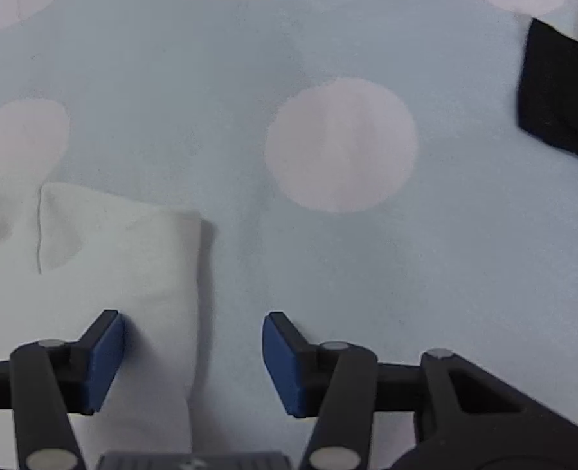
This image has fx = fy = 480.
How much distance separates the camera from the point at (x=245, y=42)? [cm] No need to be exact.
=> 25 cm
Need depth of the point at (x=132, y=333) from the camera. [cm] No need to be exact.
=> 18 cm
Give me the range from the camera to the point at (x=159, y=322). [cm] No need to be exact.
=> 18 cm
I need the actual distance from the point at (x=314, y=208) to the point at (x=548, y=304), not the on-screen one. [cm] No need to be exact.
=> 11 cm
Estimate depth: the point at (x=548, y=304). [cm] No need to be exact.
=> 18 cm
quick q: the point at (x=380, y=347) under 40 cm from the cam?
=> yep
